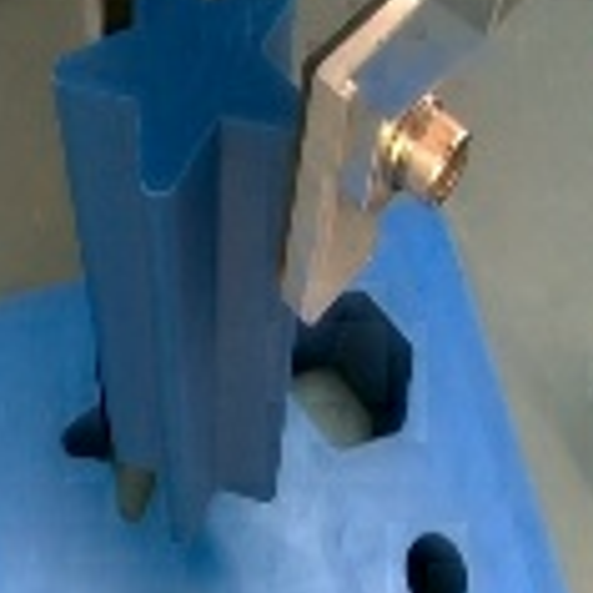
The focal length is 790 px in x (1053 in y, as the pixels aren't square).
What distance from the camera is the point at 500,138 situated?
1.209 ft

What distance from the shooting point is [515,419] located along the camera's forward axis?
32.1 cm

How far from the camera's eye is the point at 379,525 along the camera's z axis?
0.243m

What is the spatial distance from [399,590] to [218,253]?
129 mm

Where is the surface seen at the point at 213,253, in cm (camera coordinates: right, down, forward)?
(-1.5, -0.6, 13.8)

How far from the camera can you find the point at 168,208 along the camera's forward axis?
0.388 ft

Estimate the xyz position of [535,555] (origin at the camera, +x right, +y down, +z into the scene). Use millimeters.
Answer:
(71, 59, 249)

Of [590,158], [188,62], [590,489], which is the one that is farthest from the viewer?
[590,158]

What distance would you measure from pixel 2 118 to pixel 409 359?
188mm

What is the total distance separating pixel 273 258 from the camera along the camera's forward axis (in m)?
0.138

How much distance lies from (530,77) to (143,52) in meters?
0.291

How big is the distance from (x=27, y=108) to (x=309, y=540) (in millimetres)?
192

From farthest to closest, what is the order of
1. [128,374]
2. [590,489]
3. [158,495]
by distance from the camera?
[590,489]
[158,495]
[128,374]

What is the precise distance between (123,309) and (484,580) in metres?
0.145

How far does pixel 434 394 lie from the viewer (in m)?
0.262

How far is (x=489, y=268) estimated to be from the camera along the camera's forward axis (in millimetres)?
343

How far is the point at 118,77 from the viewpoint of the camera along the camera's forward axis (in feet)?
0.409

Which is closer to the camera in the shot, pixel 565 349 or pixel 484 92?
pixel 565 349

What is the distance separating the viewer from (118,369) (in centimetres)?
15.8

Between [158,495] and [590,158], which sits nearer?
[158,495]

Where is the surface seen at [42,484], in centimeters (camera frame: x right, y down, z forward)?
(-7.6, 4.3, 22.8)

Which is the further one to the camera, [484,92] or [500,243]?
[484,92]

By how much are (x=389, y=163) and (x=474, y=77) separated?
0.283 metres
